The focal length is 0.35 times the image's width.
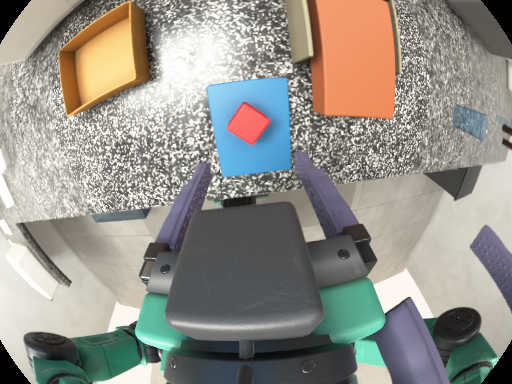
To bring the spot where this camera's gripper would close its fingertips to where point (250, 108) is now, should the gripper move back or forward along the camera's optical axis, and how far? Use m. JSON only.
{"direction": "forward", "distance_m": 0.073}

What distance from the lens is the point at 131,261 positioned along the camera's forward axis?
6.235 feet

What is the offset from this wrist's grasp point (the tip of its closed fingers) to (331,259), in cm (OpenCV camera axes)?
(3.0, 5.0, -11.1)

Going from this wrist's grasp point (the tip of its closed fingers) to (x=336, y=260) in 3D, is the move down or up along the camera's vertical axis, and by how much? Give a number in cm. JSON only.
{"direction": "down", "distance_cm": 5.0}

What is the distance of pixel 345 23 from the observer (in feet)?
0.470

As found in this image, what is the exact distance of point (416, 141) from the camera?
1.111 ft

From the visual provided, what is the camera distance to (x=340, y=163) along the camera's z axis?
1.191 ft

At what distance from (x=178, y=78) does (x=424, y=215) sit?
3389 millimetres

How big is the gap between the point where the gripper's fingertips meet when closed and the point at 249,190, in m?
0.217

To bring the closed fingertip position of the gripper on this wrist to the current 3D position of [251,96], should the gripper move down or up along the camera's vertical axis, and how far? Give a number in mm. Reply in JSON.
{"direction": "up", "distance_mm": 136}

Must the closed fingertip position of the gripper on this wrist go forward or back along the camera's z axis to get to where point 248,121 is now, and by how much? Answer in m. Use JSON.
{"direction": "forward", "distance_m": 0.083}

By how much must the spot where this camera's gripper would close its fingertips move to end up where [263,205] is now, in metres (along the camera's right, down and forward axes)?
(0.006, 0.030, -0.116)

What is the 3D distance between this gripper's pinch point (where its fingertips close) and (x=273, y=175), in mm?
205

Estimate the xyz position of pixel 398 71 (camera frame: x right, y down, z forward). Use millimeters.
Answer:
(238, -201, 180)

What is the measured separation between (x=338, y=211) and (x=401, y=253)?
3806 millimetres

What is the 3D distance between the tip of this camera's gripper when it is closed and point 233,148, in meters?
0.168

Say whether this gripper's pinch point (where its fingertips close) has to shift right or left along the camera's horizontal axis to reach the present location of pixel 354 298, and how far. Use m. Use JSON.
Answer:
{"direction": "right", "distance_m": 0.034}

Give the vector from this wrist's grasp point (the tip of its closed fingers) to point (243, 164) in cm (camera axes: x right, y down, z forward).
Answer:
(-2.0, -2.7, 17.4)

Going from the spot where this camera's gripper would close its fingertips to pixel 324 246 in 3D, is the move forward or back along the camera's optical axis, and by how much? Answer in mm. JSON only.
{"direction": "back", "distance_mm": 106}

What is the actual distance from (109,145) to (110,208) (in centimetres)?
18.9
